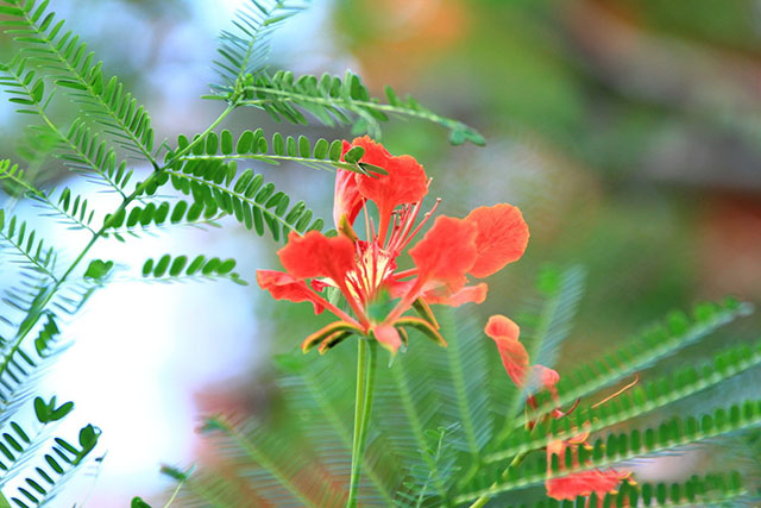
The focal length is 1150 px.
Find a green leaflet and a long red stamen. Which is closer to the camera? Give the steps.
Green leaflet: at (340, 104), depth ≈ 41.1 cm
Long red stamen: at (421, 223), depth ≈ 48.3 cm
Comparison: 41.1 < 48.3
Closer: green leaflet
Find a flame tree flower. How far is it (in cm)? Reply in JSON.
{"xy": [383, 251], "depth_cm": 44.3}
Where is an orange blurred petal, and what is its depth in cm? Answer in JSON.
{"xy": [346, 194], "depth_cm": 43.7}
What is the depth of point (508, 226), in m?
0.422
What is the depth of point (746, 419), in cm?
42.4
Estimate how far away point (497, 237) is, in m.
0.423
